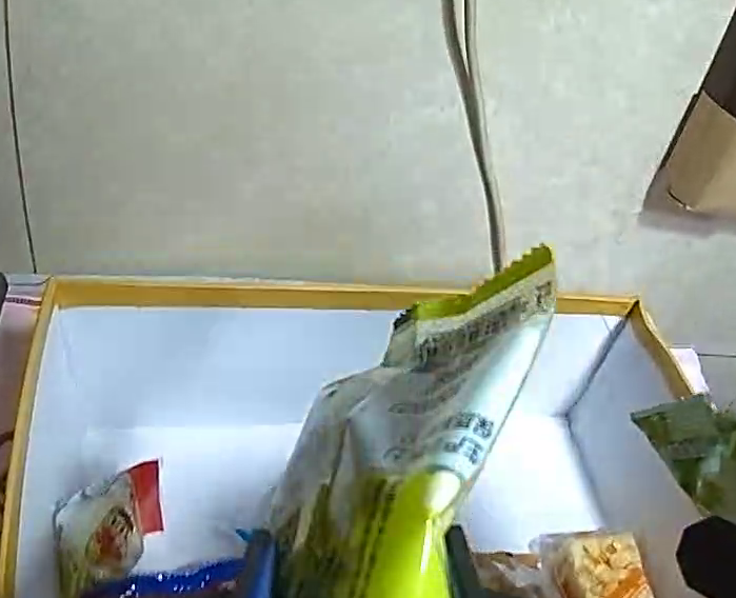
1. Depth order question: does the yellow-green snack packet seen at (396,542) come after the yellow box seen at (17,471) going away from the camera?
No.
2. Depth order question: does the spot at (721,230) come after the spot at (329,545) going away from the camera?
Yes.
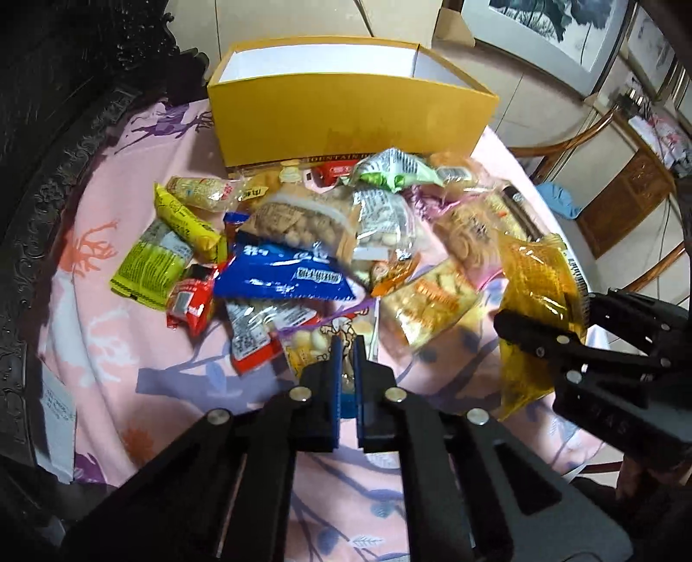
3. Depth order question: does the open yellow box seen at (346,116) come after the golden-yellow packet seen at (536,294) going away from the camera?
Yes.
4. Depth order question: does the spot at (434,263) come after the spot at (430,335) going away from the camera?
Yes.
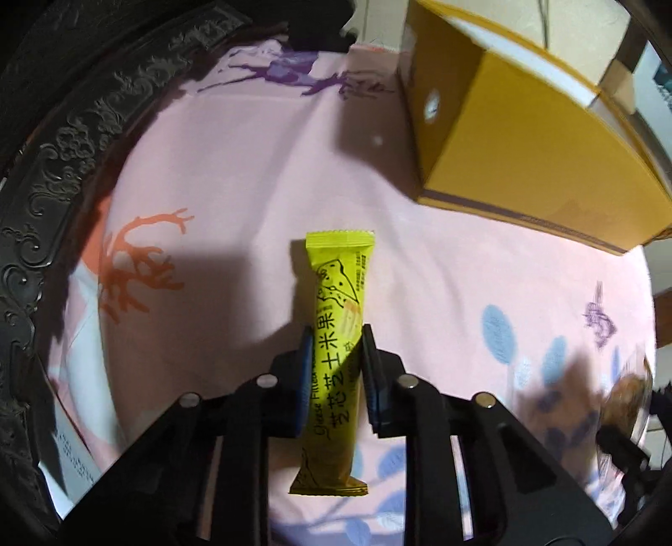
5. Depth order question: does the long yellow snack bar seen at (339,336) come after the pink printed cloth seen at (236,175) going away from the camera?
No.
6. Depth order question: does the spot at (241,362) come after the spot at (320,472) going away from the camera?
Yes.
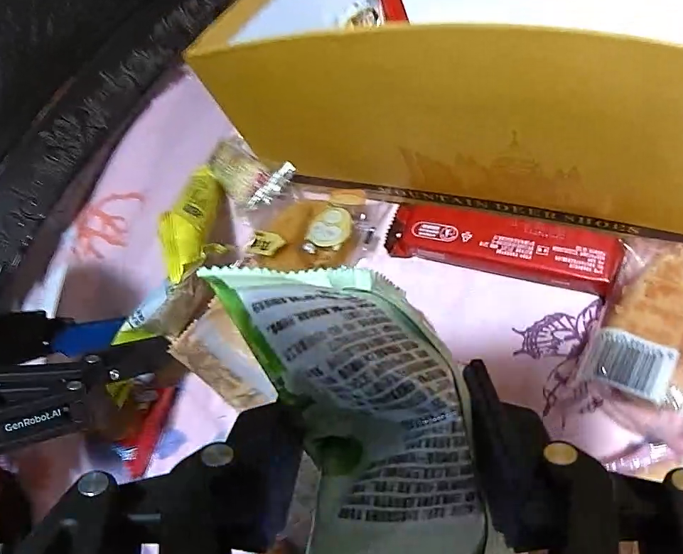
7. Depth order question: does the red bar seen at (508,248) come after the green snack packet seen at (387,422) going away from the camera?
Yes.
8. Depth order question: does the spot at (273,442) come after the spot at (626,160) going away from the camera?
No.
